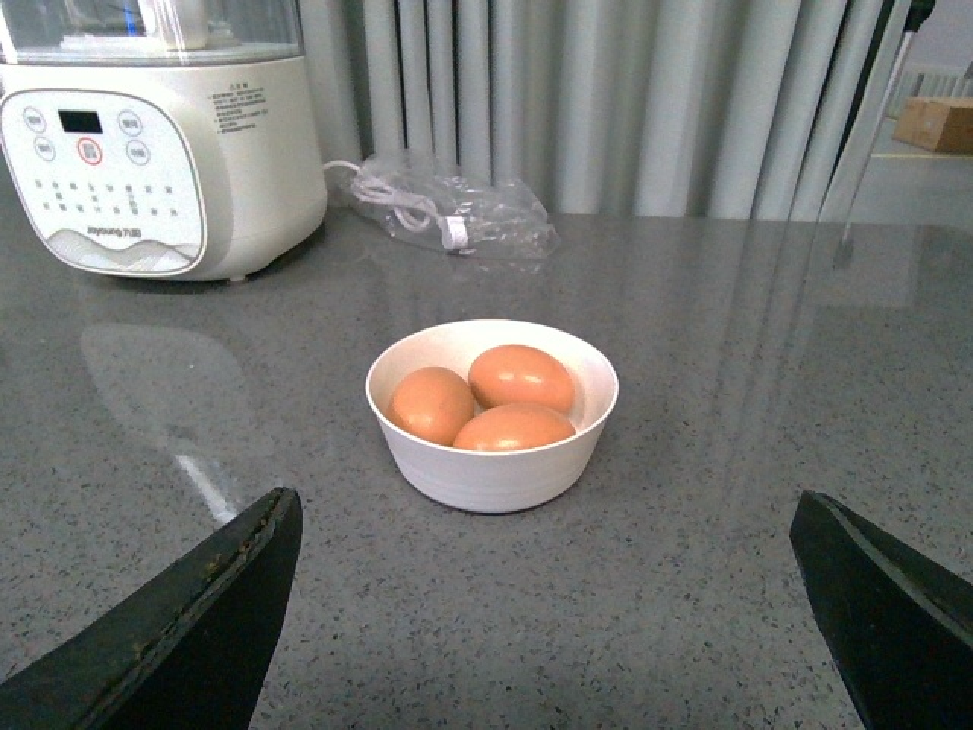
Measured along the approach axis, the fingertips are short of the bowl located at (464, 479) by 11.8 centimetres.
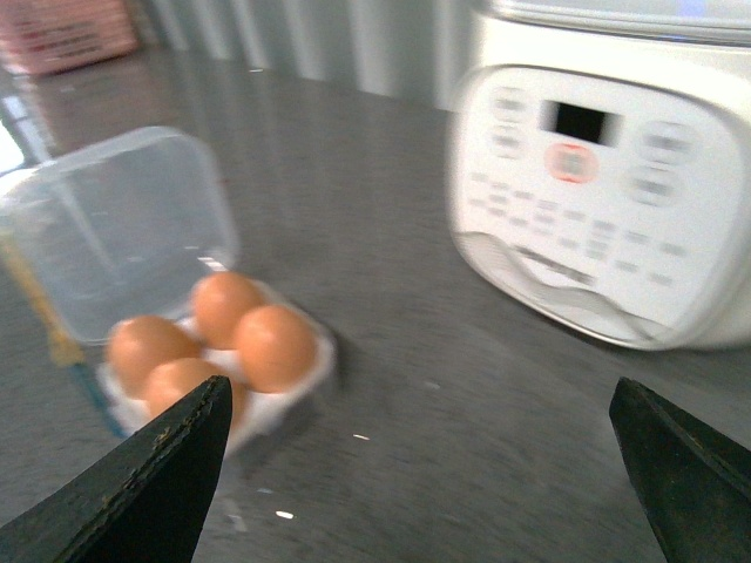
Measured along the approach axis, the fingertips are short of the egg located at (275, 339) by 10.8 centimetres.
